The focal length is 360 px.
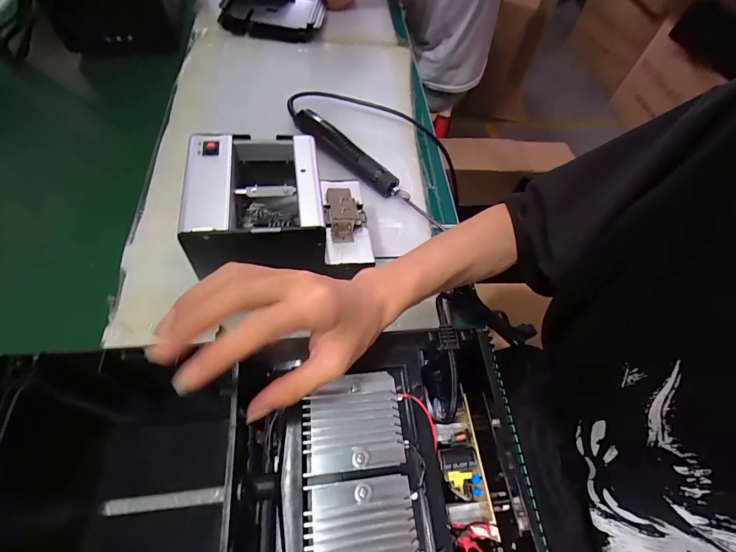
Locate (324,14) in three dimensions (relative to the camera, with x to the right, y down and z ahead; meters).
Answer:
(-0.091, -0.545, 0.746)

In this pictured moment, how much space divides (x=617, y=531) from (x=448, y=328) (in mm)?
213

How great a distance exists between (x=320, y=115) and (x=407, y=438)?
480 mm

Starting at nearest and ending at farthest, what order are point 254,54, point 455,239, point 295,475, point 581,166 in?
point 295,475 < point 581,166 < point 455,239 < point 254,54

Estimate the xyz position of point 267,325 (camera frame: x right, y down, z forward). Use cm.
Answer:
(-5.3, 2.6, 18.9)

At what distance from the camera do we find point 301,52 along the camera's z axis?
686 mm

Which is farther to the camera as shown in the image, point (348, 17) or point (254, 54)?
point (348, 17)

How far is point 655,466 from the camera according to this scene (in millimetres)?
247

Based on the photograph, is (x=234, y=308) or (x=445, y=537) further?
(x=445, y=537)

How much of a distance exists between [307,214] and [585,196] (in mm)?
234

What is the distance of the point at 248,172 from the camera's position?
1.286 feet

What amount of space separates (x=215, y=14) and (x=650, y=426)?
0.930 meters

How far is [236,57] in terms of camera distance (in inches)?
27.67

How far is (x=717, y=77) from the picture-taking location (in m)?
1.664

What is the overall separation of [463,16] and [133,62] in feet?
2.479

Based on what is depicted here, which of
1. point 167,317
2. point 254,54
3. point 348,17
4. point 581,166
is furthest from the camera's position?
point 348,17

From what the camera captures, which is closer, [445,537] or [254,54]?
[445,537]

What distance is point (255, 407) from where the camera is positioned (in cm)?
21.3

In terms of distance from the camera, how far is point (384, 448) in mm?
272

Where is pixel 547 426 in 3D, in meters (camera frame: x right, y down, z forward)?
(0.192, 0.161, 0.383)

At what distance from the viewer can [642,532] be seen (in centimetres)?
28.1

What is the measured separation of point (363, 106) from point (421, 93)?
14.9cm

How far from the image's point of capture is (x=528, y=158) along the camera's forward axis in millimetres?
1206
